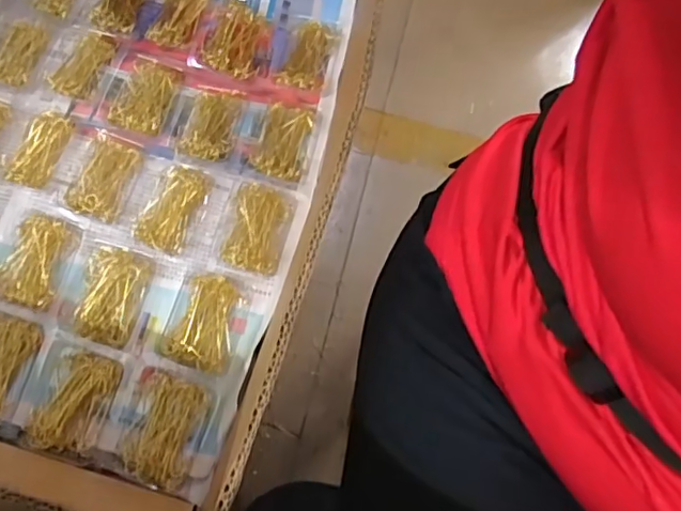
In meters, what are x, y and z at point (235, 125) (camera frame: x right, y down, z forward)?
(-0.096, -0.119, 0.525)

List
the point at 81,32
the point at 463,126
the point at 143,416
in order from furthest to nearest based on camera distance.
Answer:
the point at 463,126
the point at 81,32
the point at 143,416

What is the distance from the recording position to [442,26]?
1287 mm

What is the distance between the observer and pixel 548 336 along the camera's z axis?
37.7cm

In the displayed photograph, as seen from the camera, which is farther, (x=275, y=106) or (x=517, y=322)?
(x=275, y=106)

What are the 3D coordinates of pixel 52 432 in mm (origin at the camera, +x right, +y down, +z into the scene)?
(-210, 127, 423)

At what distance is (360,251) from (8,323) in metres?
0.734

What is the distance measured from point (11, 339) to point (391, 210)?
2.646ft

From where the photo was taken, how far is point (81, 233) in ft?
1.537

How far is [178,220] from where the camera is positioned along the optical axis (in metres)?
0.484

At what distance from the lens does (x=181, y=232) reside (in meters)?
0.485

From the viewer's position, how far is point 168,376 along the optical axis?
453mm

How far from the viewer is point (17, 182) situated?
0.463 metres

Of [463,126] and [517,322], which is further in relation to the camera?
[463,126]

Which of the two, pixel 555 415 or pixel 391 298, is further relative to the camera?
pixel 391 298

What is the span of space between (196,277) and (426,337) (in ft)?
0.587

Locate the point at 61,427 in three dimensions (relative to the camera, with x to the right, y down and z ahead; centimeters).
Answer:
(-20.4, 12.3, 42.3)

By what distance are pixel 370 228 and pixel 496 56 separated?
0.510 m

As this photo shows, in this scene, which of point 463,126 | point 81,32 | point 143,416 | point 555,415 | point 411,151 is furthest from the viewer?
point 463,126

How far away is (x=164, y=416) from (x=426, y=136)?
0.844 meters

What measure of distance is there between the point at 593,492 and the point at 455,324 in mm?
119

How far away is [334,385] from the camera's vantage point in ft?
3.306

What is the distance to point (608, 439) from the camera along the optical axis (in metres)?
0.365
